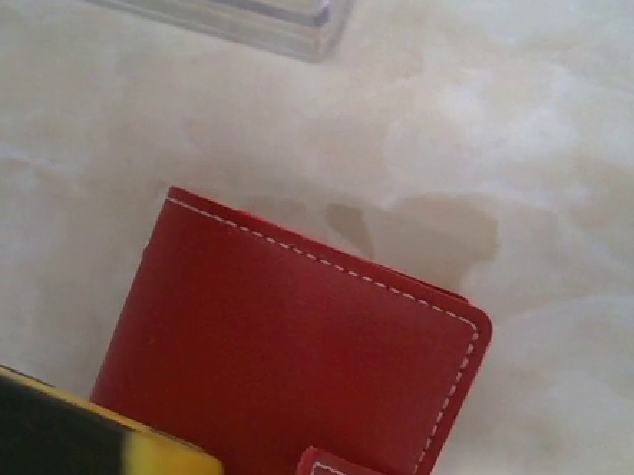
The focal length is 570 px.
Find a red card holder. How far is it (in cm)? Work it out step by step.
Location: (270, 347)
Opposite edges: (122, 313), (447, 436)
Apparent span = √((447 - 122)² + (436 - 313)²) = 347 px
True span ≈ 7.4 cm
Distance from the camera = focal length · true span / apparent span = 570 · 7.4 / 347 = 12.2 cm
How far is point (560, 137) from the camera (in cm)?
12.5
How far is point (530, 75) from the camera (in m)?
0.126
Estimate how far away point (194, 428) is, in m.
0.118
